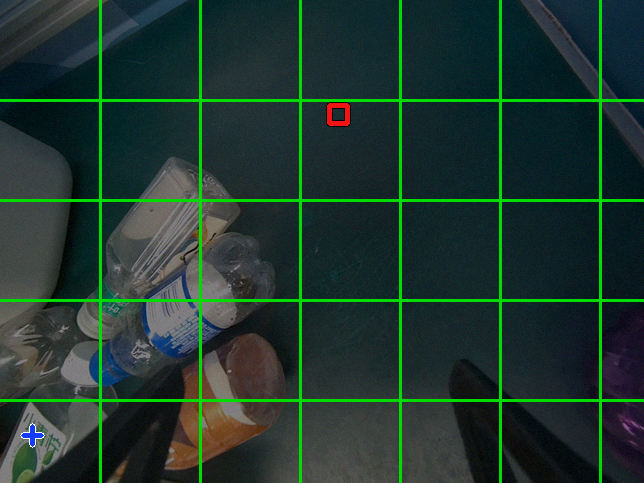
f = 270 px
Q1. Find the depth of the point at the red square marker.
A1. about 246 millimeters

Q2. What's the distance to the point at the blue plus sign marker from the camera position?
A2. about 214 millimeters

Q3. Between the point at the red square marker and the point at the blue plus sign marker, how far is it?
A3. about 352 millimeters

